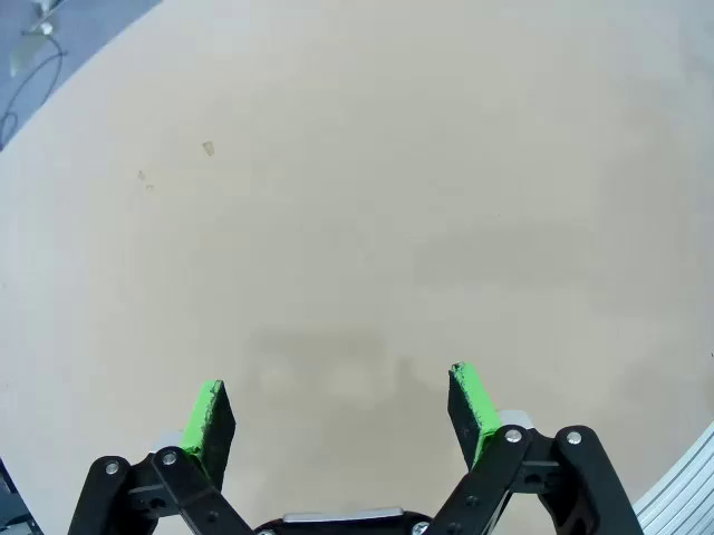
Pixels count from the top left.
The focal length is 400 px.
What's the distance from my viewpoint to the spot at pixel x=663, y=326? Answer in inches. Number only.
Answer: 8.9
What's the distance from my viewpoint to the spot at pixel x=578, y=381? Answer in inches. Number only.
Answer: 9.0
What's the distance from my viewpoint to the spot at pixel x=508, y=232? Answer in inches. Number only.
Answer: 9.6
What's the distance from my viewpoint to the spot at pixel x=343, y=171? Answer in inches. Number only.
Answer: 10.2
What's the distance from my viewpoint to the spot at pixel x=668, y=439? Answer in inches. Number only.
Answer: 8.4
